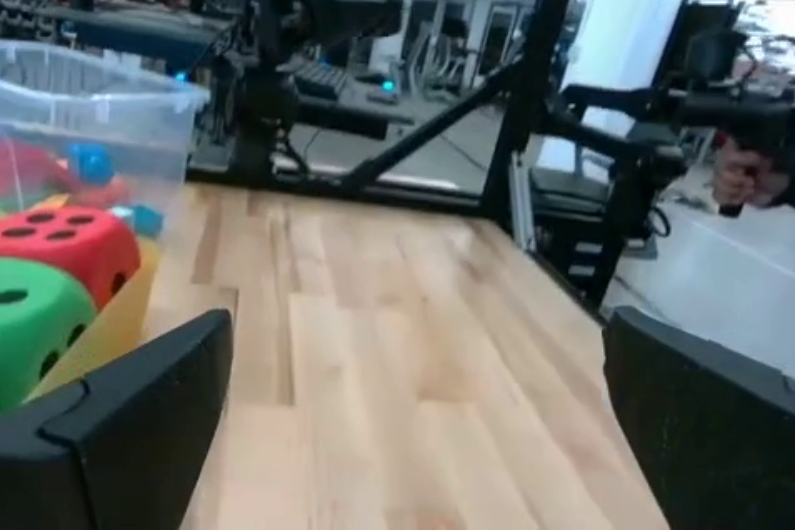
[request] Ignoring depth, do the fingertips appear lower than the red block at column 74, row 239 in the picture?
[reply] Yep.
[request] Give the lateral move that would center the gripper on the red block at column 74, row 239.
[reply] Left 18.4 cm.
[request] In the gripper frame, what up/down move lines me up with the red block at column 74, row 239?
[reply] Down 5.5 cm.
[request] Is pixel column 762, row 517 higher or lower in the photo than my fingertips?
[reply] Lower.
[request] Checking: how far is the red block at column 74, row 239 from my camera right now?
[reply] 31.8 cm.
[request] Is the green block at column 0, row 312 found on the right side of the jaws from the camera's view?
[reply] Nope.
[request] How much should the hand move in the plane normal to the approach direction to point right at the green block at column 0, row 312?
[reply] Left 18.0 cm; down 6.3 cm.
